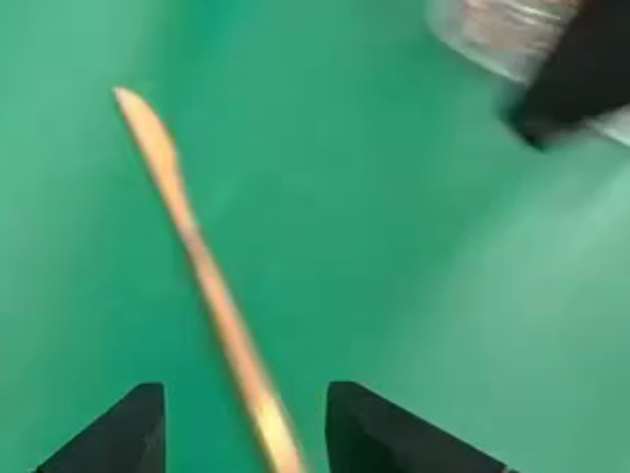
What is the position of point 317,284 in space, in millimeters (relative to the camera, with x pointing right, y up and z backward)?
(0, -22, -318)

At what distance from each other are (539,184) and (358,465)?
38.8 cm

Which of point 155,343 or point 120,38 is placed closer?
point 155,343

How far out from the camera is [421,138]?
422 mm

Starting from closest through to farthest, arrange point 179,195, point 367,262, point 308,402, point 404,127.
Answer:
point 308,402 → point 179,195 → point 367,262 → point 404,127

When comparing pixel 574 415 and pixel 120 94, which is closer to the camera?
pixel 120 94

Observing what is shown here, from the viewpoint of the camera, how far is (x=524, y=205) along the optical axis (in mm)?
432

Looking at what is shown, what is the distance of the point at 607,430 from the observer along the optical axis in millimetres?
359

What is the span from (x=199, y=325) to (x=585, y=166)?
1.032ft

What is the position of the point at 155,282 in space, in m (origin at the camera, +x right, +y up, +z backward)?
(-0.063, -0.018, -0.275)

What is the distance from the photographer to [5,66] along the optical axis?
0.297 m

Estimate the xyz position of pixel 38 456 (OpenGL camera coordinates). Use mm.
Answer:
(-89, -71, -213)

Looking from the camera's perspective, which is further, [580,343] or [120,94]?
[580,343]

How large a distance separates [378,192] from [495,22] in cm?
17.9

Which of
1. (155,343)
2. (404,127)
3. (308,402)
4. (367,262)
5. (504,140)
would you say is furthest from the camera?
(504,140)

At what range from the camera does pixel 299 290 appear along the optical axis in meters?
0.311

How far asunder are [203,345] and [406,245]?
0.132 m

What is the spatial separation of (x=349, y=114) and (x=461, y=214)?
0.263 ft

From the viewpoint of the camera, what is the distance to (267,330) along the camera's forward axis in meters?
0.290

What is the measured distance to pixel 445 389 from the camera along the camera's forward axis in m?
0.322

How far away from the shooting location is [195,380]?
259mm

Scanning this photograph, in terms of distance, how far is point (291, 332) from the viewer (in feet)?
0.970
